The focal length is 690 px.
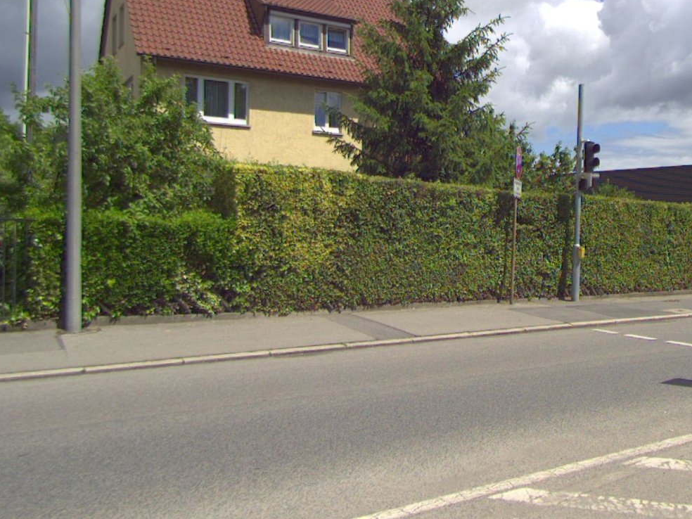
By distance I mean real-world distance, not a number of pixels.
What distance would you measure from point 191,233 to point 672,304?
8.76 metres

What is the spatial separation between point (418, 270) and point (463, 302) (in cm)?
96

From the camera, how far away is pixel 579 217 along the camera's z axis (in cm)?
1387

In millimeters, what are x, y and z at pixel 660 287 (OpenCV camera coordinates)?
(7251, 656, 15299)

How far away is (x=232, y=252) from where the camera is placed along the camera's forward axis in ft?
34.5

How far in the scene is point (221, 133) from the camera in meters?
23.5

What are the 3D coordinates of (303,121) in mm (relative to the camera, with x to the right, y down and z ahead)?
(-1463, -4721, 24751)

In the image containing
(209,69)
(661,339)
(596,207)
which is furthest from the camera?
(209,69)

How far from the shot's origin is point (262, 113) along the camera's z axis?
2414 centimetres

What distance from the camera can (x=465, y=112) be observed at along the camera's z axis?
17.4 meters

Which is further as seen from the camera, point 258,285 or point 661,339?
point 258,285

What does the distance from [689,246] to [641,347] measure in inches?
343

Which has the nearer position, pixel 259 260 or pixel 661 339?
pixel 661 339

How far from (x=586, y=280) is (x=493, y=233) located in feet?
9.05

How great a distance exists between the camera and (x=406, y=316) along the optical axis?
10495 mm

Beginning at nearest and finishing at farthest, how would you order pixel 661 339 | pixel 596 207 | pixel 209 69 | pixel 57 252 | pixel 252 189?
pixel 661 339 < pixel 57 252 < pixel 252 189 < pixel 596 207 < pixel 209 69

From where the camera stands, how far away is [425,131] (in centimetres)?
1535

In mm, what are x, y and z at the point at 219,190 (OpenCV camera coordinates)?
(-1894, -1016, 10878)

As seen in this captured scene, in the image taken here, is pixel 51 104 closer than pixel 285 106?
Yes

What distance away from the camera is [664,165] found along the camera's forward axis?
3060 centimetres

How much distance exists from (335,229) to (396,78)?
5.99 metres

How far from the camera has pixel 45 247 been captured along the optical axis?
30.9ft

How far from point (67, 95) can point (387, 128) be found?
312 inches
